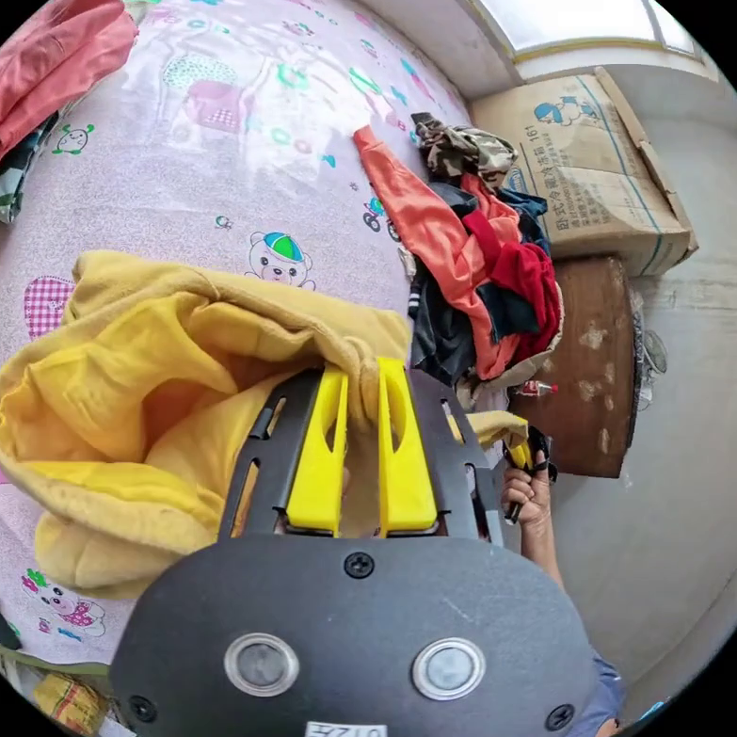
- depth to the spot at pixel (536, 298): 61.0 centimeters
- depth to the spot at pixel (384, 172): 49.1 centimeters
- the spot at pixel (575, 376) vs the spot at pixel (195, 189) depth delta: 74.8 centimeters
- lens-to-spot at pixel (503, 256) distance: 59.2 centimeters
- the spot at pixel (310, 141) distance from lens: 37.3 centimeters
